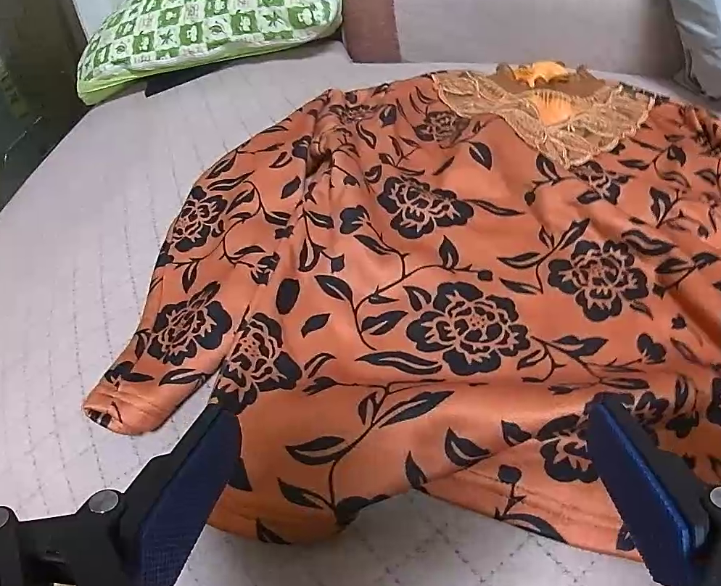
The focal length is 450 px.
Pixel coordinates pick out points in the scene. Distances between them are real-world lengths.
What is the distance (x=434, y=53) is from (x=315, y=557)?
1.984ft

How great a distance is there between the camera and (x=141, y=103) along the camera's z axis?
2.001 feet

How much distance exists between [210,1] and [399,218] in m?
0.496

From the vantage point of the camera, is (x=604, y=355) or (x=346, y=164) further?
(x=346, y=164)

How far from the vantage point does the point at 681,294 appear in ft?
0.769

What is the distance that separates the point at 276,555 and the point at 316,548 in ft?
0.071

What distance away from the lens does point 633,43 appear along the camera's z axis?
1.500ft

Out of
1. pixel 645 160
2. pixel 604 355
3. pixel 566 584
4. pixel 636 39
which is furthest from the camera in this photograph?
pixel 636 39

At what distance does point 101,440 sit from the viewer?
0.845ft

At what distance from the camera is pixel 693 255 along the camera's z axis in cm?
25.1

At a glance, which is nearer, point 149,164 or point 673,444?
point 673,444

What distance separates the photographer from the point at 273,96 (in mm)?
531

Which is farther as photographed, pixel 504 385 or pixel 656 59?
pixel 656 59

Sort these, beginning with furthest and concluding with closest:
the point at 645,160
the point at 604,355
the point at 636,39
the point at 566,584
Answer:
the point at 636,39
the point at 645,160
the point at 604,355
the point at 566,584

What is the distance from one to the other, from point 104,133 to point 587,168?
25.70 inches

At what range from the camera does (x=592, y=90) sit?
15.87 inches

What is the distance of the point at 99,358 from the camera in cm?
30.2

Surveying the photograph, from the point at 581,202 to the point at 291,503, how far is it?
0.868ft

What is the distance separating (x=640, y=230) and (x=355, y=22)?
0.514m

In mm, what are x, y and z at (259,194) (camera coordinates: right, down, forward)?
(-83, -78, 353)

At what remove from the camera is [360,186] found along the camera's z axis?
327 millimetres

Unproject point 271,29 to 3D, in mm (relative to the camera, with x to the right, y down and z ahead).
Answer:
(-133, -360, 538)

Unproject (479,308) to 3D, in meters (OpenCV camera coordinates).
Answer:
(0.072, 0.010, 0.269)
